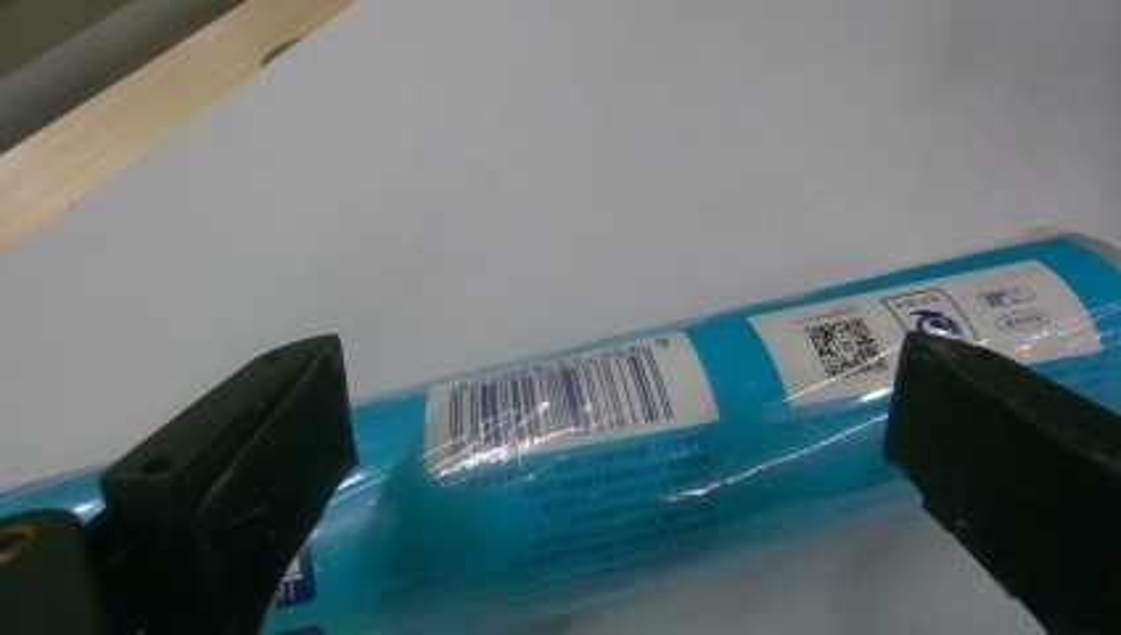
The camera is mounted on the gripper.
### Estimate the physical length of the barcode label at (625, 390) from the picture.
6.1 cm

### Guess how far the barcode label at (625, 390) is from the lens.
12.4 cm

